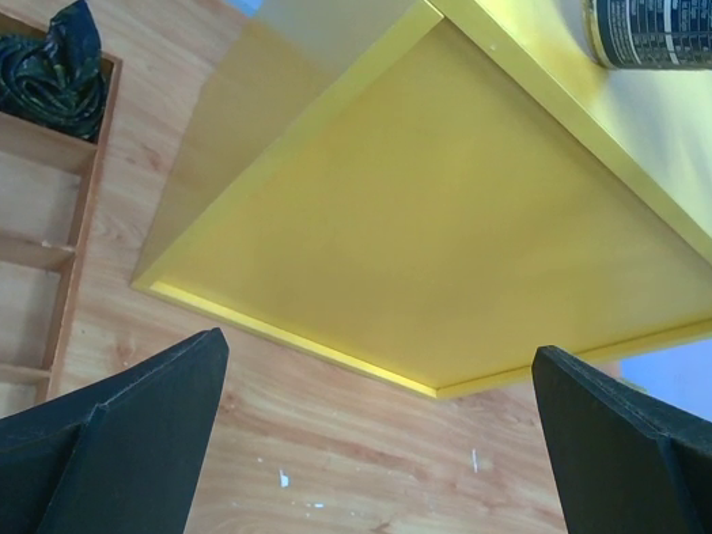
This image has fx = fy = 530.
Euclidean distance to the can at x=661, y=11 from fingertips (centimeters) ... 19
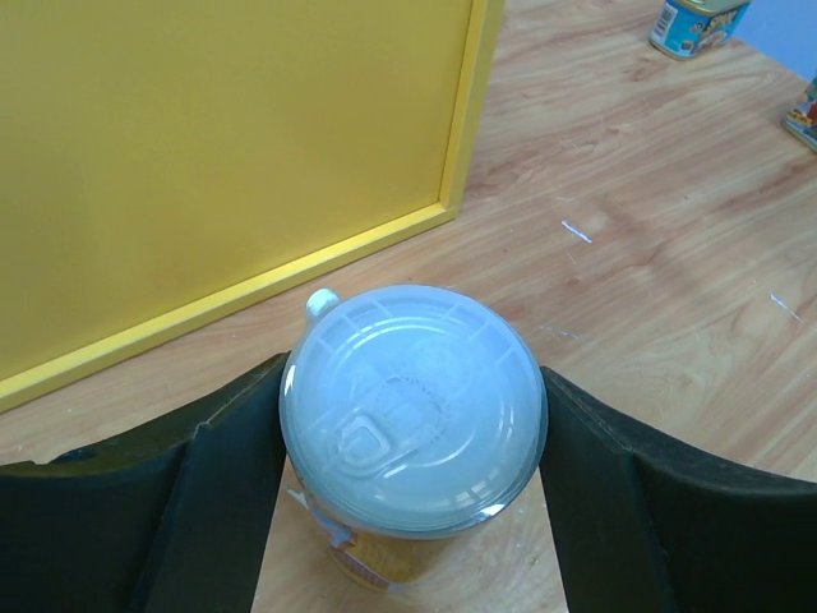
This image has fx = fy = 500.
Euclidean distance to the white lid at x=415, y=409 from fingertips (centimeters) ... 4
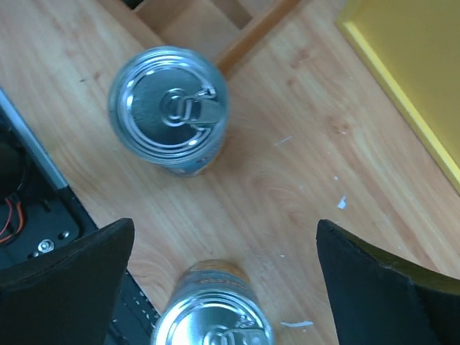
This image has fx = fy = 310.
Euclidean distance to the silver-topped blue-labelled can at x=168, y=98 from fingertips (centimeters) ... 11
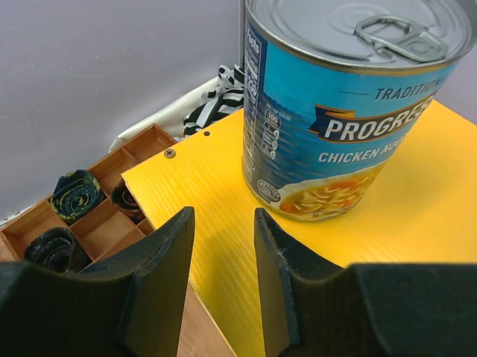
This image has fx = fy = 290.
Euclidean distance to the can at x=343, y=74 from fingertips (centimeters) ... 9
